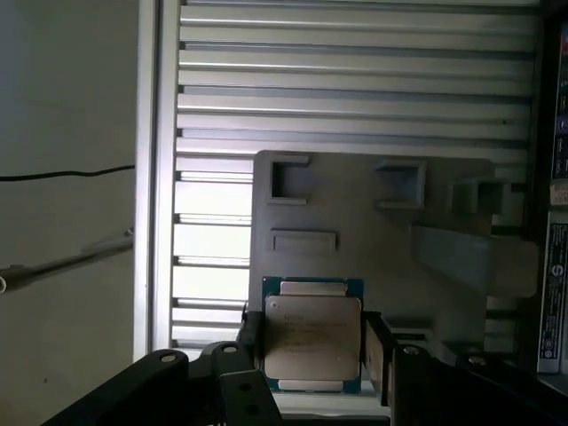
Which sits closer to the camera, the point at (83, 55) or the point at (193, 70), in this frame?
point at (193, 70)

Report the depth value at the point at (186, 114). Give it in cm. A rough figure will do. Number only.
32

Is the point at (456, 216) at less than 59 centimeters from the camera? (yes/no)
yes

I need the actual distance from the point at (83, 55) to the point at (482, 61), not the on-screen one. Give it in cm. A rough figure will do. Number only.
126

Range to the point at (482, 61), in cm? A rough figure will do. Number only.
31

